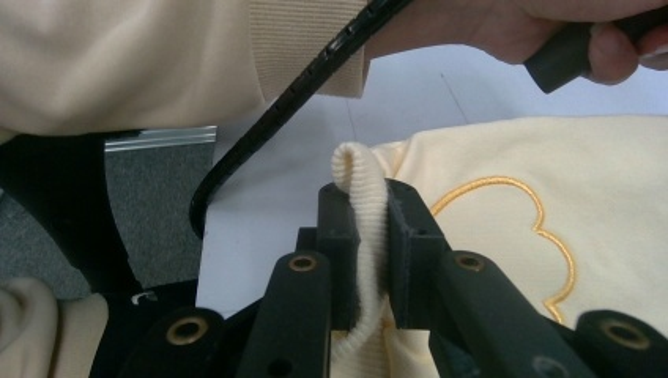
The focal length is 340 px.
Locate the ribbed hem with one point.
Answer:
(358, 172)

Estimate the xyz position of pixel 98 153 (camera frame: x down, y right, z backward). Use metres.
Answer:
(-0.027, -0.179, -0.259)

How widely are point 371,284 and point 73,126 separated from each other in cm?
20.9

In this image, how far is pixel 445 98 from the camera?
0.953ft

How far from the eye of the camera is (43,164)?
250mm

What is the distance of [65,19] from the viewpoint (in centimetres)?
15.6

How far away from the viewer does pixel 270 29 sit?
15.7cm

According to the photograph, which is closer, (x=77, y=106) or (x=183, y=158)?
(x=77, y=106)

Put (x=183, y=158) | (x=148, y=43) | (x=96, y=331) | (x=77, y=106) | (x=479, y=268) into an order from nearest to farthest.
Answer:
(x=479, y=268) → (x=148, y=43) → (x=77, y=106) → (x=96, y=331) → (x=183, y=158)

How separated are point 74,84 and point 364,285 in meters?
0.185

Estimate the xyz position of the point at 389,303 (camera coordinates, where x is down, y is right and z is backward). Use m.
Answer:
(0.029, 0.014, -0.085)

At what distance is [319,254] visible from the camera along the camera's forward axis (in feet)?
0.240

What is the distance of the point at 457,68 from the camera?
0.316 metres

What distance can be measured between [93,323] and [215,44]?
24.1cm

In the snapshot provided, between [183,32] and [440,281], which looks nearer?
[440,281]

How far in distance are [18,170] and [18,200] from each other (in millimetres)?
43

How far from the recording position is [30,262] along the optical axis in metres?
0.875

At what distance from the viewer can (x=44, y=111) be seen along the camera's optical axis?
0.185 meters
